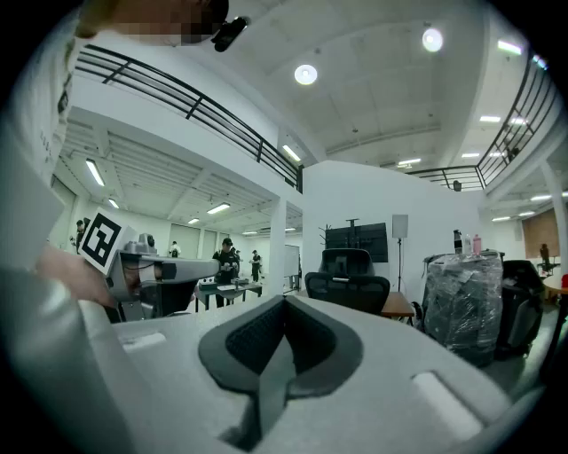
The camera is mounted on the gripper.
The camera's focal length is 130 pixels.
Identify whichever of point 168,261 and the chair at 347,282 lies farther from the camera.
chair at 347,282
Identify whichever of point 360,307 and point 322,246 lies farther from the camera.
point 322,246
Identify whichever of point 335,215 and point 351,145 lies farther from the camera.
point 351,145
Identify whichever of point 356,245 and point 328,132 lies farther from the camera.
point 328,132
